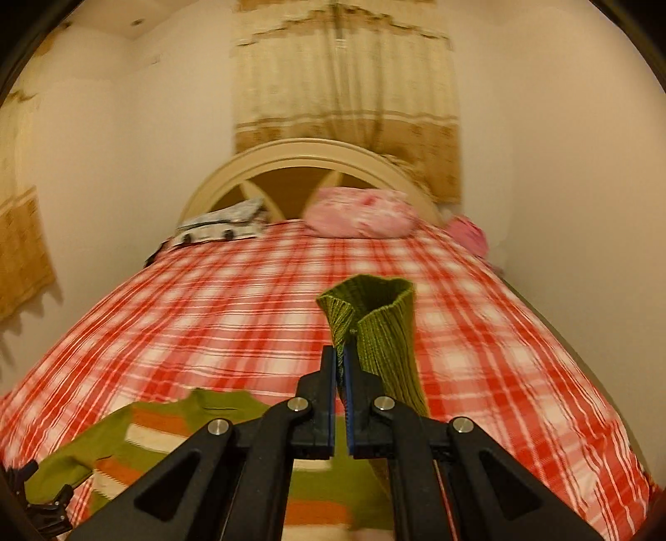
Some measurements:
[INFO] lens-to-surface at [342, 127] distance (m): 1.32
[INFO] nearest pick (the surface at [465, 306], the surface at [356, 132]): surface at [465, 306]
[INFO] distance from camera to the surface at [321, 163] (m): 1.40
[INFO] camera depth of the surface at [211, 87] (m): 1.18
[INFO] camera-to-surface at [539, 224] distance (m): 1.21
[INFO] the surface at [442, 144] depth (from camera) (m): 1.32
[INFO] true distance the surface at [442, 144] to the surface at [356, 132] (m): 0.55
